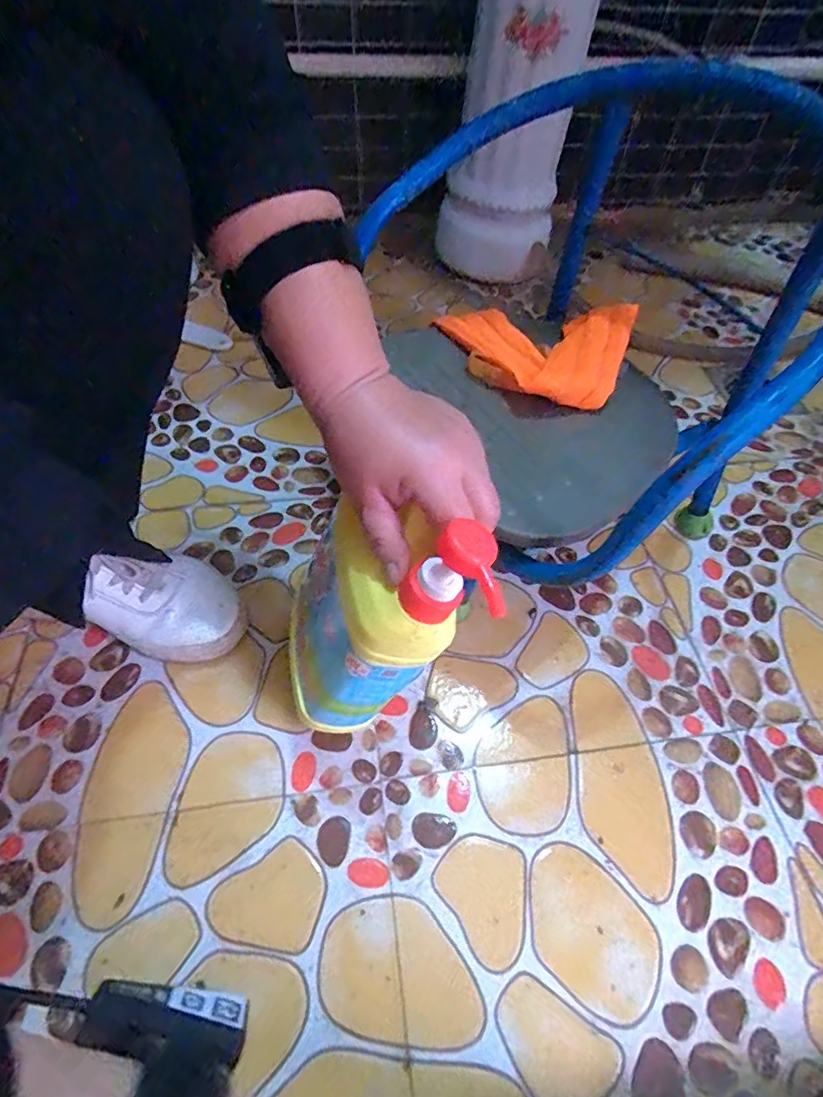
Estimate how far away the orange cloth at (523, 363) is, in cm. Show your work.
Opposite edges: (433, 323), (637, 313)
True size: about 18.9 cm
Size in pixels = sqrt((637 - 433)^2 + (323 - 313)^2) = 204 px
Focal length: about 530 px
Distance = focal length * true size / size in pixels = 530 * 18.9 / 204 = 49.1 cm
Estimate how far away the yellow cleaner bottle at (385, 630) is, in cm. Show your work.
Opposite edges: (342, 497), (342, 734)
True size: about 15.2 cm
Size in pixels = 734 - 497 = 237 px
Distance = focal length * true size / size in pixels = 530 * 15.2 / 237 = 34.0 cm
